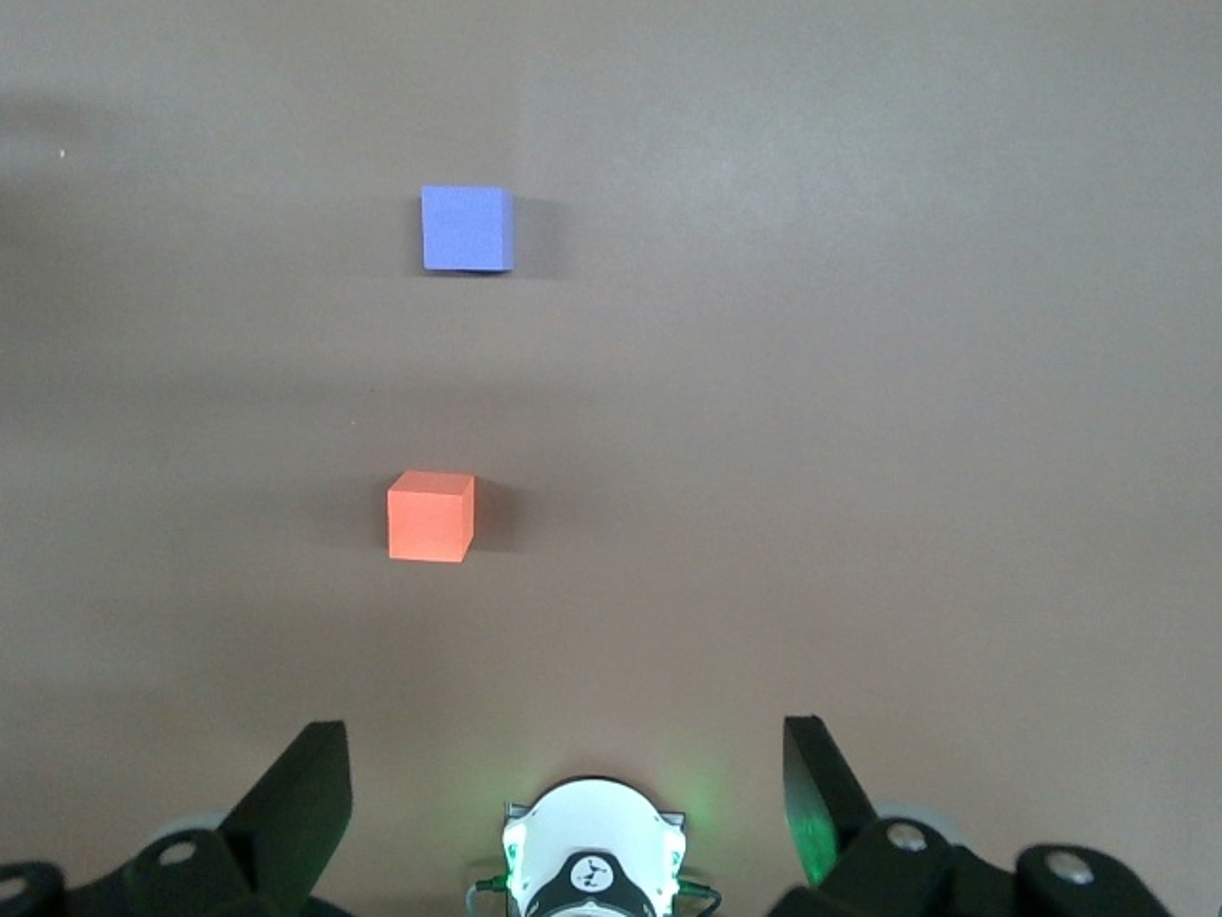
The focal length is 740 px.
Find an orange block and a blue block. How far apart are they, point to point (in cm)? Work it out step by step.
Orange block: at (430, 507), depth ≈ 61.2 cm
Blue block: at (468, 220), depth ≈ 55.1 cm
Offset in the image plane ≈ 22.2 cm
Depth offset = 61.2 - 55.1 = 6.1 cm
Distance = √(offset in the image plane² + depth offset²) = √(22.2² + 6.1²) = 23.0 cm
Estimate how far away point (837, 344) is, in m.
0.631
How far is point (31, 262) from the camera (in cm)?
62.2
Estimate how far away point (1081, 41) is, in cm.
56.3
